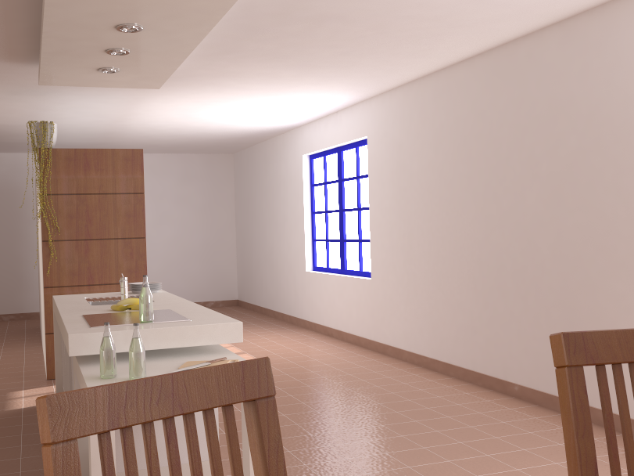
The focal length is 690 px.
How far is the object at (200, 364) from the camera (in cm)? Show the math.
Edge pixels: (179, 367), (234, 359)
Physical span ≈ 24.3 cm
Span in pixels = √((234 − 179)² + (367 − 359)²) = 56 px
Depth = focal length × physical span ÷ span in pixels = 690 × 24.3 ÷ 56 = 299.4 cm
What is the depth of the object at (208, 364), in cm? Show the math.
Edge pixels: (178, 369), (238, 359)
Physical span ≈ 27.3 cm
Span in pixels = √((238 − 178)² + (369 − 359)²) = 61 px
Depth = focal length × physical span ÷ span in pixels = 690 × 27.3 ÷ 61 = 308.8 cm
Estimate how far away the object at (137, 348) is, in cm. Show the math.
Edge pixels: (136, 323), (137, 378)
Physical span ≈ 22.6 cm
Span in pixels = √((137 − 136)² + (378 − 323)²) = 55 px
Depth = focal length × physical span ÷ span in pixels = 690 × 22.6 ÷ 55 = 283.5 cm
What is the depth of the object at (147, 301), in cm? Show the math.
Edge pixels: (144, 275), (146, 322)
Physical span ≈ 23.6 cm
Span in pixels = √((146 − 144)² + (322 − 275)²) = 47 px
Depth = focal length × physical span ÷ span in pixels = 690 × 23.6 ÷ 47 = 346.5 cm
